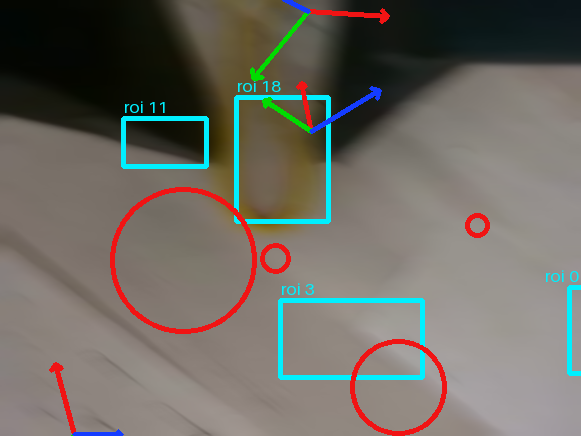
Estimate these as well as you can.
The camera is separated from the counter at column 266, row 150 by 9.3 centimetres.
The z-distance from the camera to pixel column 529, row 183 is 8.9 centimetres.
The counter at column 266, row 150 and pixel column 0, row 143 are 6.5 centimetres apart.
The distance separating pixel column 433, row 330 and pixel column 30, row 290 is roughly 9.9 centimetres.
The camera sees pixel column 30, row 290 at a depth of 9.9 centimetres.
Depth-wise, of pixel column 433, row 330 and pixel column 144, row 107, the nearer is pixel column 144, row 107.
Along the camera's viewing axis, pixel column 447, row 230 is 9.1 centimetres out.
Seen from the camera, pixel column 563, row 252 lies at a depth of 8.9 centimetres.
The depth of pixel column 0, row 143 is 9.8 centimetres.
